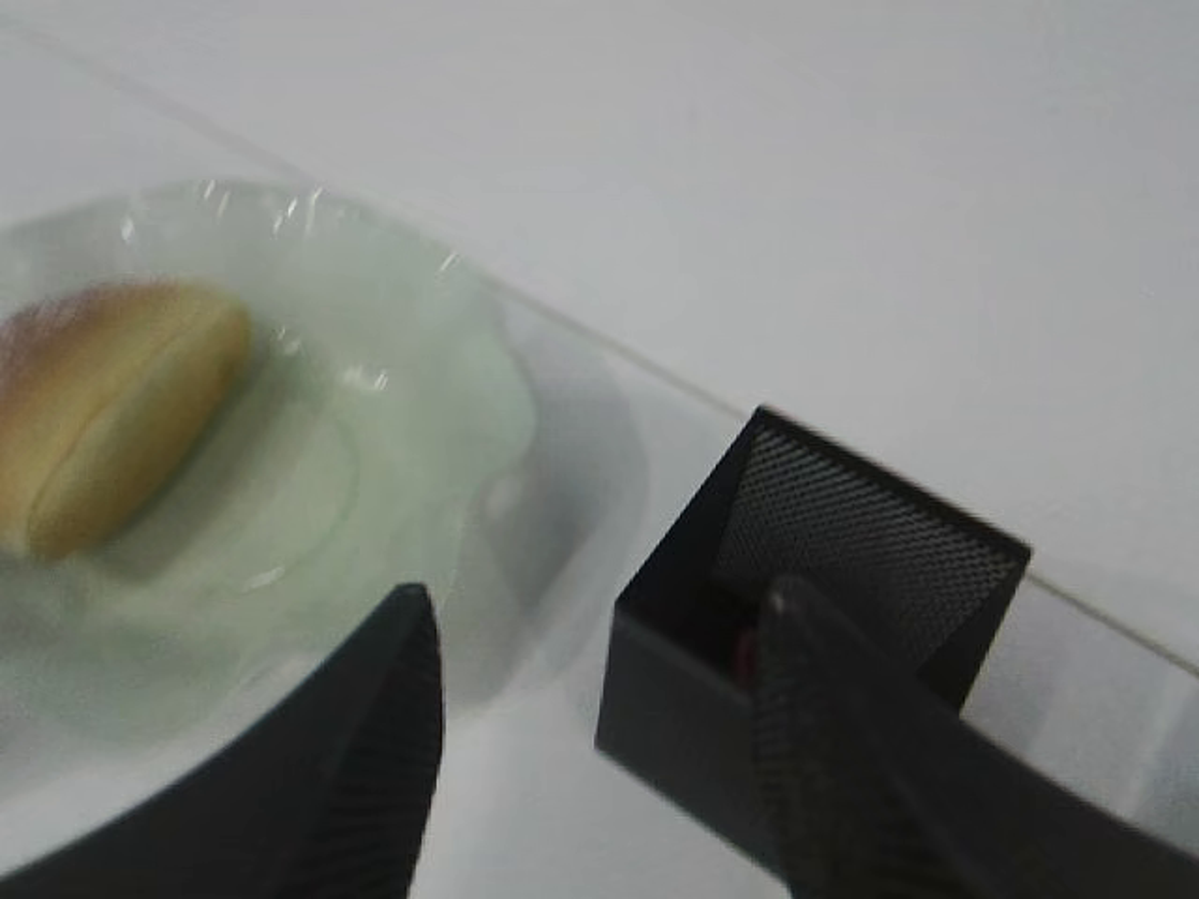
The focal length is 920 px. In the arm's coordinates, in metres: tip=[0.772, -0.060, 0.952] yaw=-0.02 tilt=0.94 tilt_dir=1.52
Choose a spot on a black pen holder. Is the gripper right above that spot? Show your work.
Black pen holder: pixel (815, 560)
Spot straight below the gripper: (558, 791)
Gap right in the picture ≈ 0.073 m
Gap up in the picture ≈ 0.055 m
Picture right, in the arm's axes = (cos(yaw), sin(yaw)) = (cos(-0.02), sin(-0.02)) = (1.000, -0.020)
Picture up, in the arm's axes = (-sin(yaw), cos(yaw)) = (0.020, 1.000)
Move = gap right · picture right + gap up · picture up = 0.073 · (1.000, -0.020) + 0.055 · (0.020, 1.000) = (0.074, 0.054) m
Target = tip + move = (0.772, -0.060) + (0.074, 0.054) = (0.846, -0.006) m
Length of the move = √(0.074² + 0.054²) = 0.092 m
Lined up (within 0.02 m)? 0.092 ≥ 0.02, so no
